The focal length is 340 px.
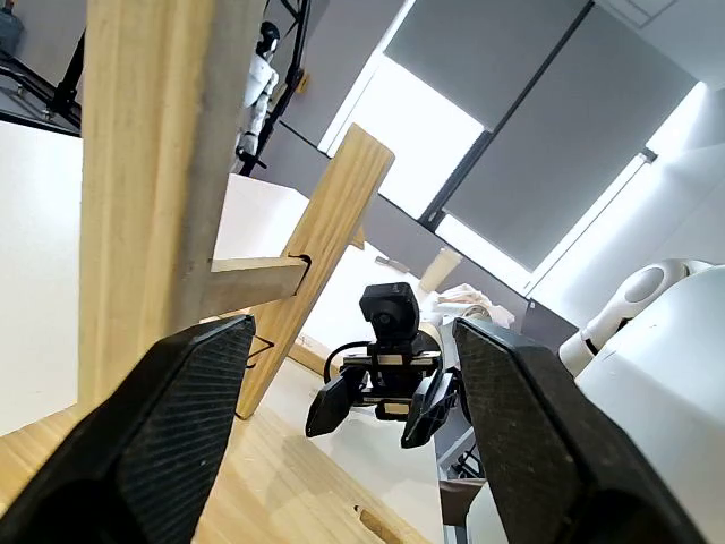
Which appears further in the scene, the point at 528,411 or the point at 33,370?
the point at 33,370

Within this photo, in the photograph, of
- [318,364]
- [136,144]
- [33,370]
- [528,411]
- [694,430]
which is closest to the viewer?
[528,411]

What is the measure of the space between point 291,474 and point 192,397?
0.20m

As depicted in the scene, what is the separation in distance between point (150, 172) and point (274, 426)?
223 mm

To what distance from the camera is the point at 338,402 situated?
262 mm

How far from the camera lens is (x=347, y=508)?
0.792 ft

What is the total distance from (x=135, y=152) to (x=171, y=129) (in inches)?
0.51

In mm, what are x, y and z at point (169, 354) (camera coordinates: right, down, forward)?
(-38, 11, 67)

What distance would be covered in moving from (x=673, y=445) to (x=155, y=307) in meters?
0.24

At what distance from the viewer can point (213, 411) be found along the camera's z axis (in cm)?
7.7

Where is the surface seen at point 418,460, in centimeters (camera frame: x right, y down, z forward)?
(6.3, 18.2, 38.4)

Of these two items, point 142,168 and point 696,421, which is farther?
point 696,421

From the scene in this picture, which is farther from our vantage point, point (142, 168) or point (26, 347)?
point (26, 347)

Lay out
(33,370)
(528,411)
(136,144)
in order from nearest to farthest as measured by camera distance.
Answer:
(528,411), (136,144), (33,370)

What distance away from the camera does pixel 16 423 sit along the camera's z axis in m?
0.18

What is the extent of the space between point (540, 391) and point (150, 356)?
0.239 feet

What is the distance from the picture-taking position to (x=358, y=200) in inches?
8.34

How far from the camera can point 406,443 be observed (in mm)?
227

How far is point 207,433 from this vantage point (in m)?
0.07

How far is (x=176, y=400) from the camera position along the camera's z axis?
2.45 inches

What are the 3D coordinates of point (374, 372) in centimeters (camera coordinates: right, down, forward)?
(1.0, 6.3, 28.9)

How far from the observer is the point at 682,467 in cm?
16.3

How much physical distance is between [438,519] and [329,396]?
183mm
